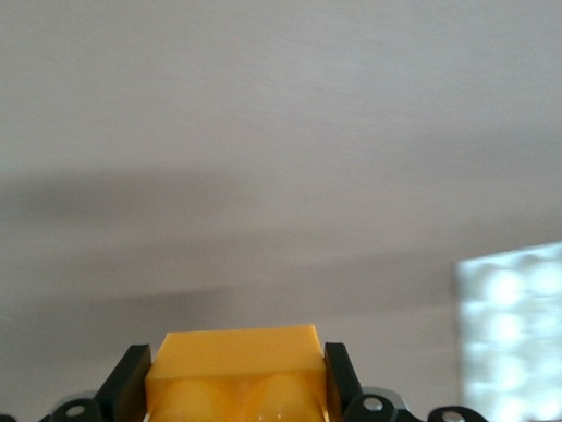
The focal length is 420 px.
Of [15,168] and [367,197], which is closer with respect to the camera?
[15,168]

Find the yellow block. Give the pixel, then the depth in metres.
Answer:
[237, 393], 0.144 metres

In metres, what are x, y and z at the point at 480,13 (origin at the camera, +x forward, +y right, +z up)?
(0.269, 0.127, 0.126)

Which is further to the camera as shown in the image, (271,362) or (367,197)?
(367,197)

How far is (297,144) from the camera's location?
0.870 ft

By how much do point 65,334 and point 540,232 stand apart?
0.33 meters

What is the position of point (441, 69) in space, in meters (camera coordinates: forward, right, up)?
(0.272, 0.103, 0.091)

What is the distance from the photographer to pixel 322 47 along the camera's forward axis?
0.840 feet

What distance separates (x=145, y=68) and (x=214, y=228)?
104 millimetres

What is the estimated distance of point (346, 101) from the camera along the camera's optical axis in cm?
26.5

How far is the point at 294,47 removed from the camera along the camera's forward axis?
0.830ft

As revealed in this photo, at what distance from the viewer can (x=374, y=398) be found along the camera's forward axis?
0.12m

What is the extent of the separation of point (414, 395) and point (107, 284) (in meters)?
0.23

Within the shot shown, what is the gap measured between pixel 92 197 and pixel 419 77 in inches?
8.57

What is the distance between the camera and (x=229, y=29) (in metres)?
0.24

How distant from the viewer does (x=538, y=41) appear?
280mm

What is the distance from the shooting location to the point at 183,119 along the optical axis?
0.25 m

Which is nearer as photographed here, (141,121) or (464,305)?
(141,121)
